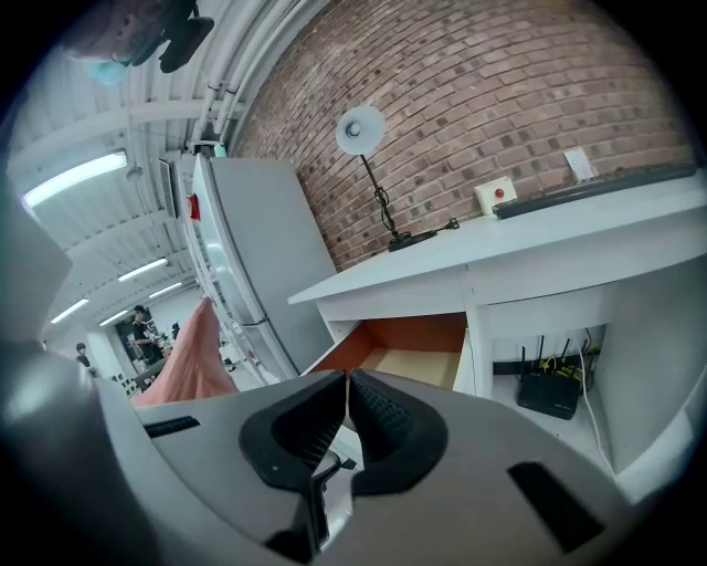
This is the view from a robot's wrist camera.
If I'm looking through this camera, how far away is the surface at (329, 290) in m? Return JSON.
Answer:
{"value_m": 0.247}
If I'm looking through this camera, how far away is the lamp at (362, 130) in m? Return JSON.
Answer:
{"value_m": 0.347}
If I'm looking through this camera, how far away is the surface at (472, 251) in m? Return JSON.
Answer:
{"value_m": 0.113}
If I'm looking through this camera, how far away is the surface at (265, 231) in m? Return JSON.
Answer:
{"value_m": 0.692}
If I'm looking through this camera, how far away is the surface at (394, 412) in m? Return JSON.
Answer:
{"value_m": 0.065}
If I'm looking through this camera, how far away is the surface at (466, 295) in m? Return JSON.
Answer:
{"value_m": 0.179}
